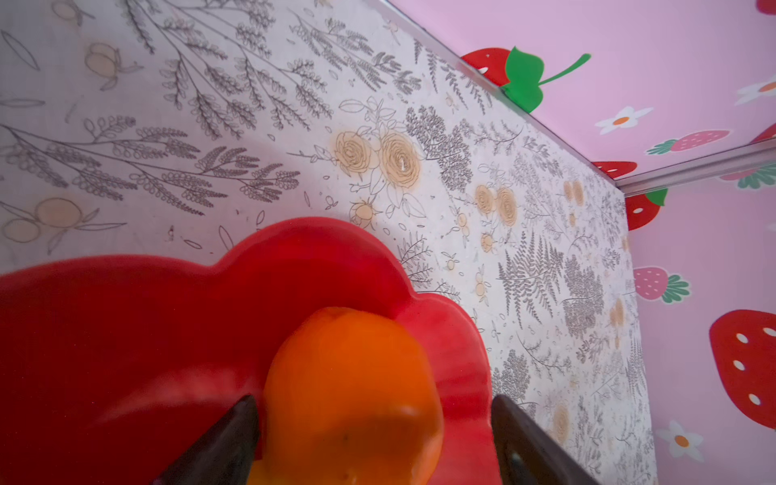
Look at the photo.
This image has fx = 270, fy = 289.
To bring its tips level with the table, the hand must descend 2.6 inches.
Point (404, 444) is 2.9 inches above the table.
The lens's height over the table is 5.9 inches.
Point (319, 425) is 2.6 inches above the table.
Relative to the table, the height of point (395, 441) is 2.9 inches.
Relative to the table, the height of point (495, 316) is 0.0 inches.
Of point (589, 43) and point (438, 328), point (438, 328) is lower.
